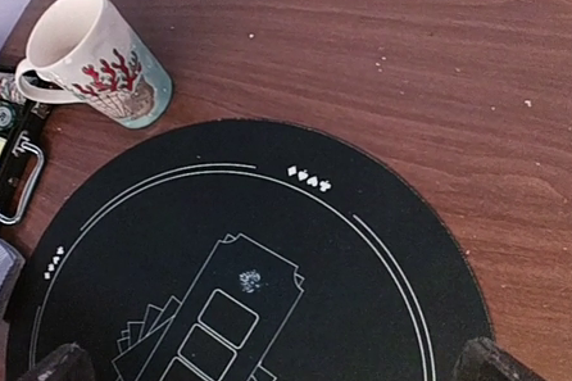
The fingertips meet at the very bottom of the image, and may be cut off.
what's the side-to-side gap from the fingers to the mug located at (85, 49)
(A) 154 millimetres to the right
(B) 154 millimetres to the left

B

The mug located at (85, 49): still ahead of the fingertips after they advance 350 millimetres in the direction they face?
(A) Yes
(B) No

B

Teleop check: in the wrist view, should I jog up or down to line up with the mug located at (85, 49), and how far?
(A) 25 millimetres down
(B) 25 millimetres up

B

